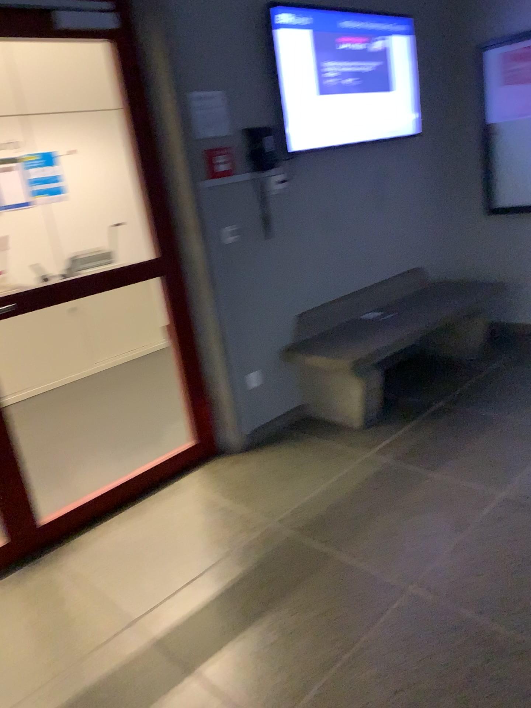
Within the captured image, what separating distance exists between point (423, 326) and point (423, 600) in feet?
5.83

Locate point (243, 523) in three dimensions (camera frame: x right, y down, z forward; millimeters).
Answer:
(-90, 758, 2521)

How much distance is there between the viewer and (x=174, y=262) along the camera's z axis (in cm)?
291

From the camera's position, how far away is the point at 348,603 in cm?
198

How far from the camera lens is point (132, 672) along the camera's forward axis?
1815 millimetres

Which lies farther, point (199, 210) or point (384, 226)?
point (384, 226)

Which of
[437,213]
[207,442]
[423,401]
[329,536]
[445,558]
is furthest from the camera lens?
[437,213]

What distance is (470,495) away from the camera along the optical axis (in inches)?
96.8

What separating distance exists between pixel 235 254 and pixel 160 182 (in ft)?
1.74

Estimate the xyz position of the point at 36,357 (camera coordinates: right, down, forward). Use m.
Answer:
(-1.78, 0.08, 4.58)

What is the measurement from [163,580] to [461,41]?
3.88 meters

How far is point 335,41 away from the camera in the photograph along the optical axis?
10.6ft

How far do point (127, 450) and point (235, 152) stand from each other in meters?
1.80

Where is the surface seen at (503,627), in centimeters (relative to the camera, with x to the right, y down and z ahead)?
(73, 85, 178)

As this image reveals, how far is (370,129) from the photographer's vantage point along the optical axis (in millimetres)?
3561

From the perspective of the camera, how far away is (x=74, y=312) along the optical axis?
488cm

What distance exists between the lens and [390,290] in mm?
3941

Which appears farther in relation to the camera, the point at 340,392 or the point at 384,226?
the point at 384,226

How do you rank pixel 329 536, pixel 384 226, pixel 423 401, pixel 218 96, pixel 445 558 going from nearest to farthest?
pixel 445 558 → pixel 329 536 → pixel 218 96 → pixel 423 401 → pixel 384 226

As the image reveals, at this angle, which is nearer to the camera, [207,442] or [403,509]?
[403,509]

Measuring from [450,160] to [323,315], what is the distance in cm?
165

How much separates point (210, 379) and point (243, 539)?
944 mm

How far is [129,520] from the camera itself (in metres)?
2.68
